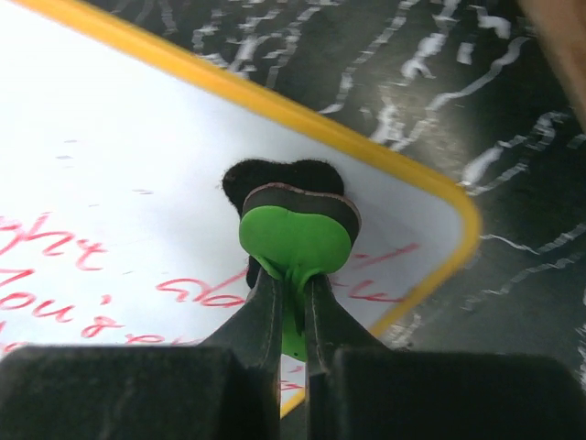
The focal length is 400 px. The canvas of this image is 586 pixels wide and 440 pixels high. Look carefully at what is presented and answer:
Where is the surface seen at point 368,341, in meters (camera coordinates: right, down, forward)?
(0.016, 0.025, 0.082)

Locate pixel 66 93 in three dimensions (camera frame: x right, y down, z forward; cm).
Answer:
(-6.8, -3.8, 12.0)

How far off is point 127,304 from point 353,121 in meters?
0.163

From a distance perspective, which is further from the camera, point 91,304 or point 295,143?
point 91,304

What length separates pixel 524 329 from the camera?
0.235 metres

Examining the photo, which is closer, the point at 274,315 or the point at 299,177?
the point at 274,315

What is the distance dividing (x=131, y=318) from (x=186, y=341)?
29 mm

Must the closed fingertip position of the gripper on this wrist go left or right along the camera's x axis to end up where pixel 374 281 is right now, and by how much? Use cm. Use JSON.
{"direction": "right", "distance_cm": 3.7}

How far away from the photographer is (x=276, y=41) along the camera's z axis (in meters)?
0.248

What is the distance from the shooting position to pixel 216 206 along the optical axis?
14.2 cm

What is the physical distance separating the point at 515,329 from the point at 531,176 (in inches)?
3.64

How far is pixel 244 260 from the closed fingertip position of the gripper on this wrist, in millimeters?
18

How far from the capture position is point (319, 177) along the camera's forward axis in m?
0.126

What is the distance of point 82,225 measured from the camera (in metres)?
0.156

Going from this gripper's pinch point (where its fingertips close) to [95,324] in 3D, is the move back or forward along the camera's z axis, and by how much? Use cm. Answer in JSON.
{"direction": "forward", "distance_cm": 5.3}

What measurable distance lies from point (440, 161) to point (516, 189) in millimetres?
45

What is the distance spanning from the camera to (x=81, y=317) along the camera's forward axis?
20.0cm

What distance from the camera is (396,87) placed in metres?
0.233

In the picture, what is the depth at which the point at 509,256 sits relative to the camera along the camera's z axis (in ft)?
0.758

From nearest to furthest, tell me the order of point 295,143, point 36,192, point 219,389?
point 219,389 < point 295,143 < point 36,192

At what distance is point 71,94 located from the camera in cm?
12.0

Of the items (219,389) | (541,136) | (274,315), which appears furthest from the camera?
(541,136)

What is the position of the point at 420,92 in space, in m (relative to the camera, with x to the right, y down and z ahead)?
(0.075, -0.075, 0.230)

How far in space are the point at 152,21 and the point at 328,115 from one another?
0.136 meters

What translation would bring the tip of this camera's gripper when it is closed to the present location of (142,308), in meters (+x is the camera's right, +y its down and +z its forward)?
(-0.067, 0.023, 0.040)

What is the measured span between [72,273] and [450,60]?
0.224 m

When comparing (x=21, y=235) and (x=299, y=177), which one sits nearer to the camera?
(x=299, y=177)
